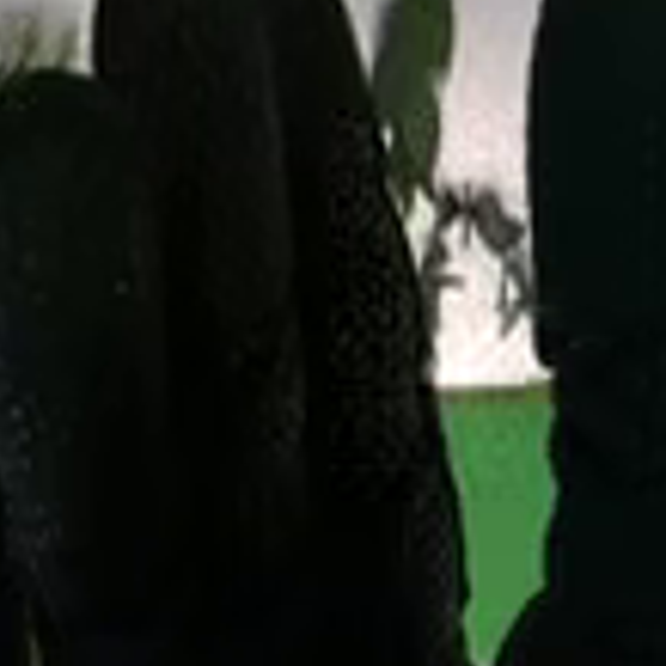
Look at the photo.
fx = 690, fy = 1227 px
please estimate depth for the surface at (449, 339)
Give it in mm. Roughly is fine. Number only.
345
Could you estimate how far the surface at (455, 15) is from the camera? Give it in mm. Roughly is fine. Number only.
143
Compute the depth of the surface at (39, 21) in camera coordinates. Give it in mm. Roughly is fine. Number only.
137
How far does the surface at (473, 180) lie from the point of view of this shot? Give it in mm. Roughly is fine. Number only.
200
How far do you reckon the surface at (449, 339) is from the surface at (455, 15)? Give it in mm. Roughly is fine. Number only.
207
